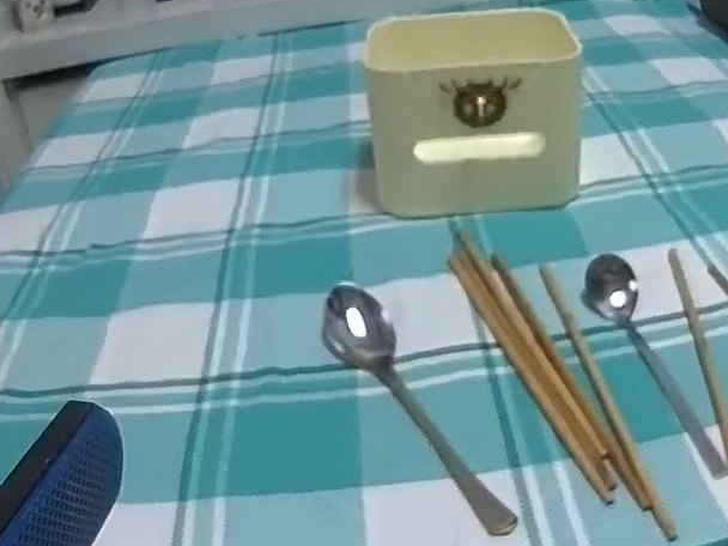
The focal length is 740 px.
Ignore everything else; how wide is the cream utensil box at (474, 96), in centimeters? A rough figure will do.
Approx. 16 cm

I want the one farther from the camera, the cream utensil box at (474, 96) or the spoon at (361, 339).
The cream utensil box

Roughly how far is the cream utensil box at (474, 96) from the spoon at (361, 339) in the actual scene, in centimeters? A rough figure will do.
Approx. 19 cm

